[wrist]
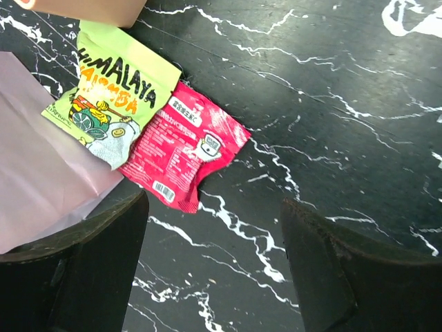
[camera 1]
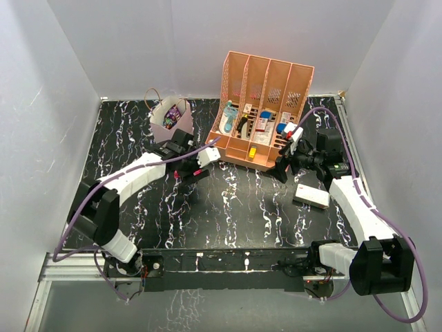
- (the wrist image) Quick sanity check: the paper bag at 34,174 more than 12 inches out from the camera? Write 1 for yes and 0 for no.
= 0
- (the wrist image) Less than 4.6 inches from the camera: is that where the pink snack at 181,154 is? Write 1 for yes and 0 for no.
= 0
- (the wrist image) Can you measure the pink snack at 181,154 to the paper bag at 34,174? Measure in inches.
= 4.1
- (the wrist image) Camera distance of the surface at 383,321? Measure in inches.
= 2.4
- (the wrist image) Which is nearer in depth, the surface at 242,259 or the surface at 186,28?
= surface at 186,28
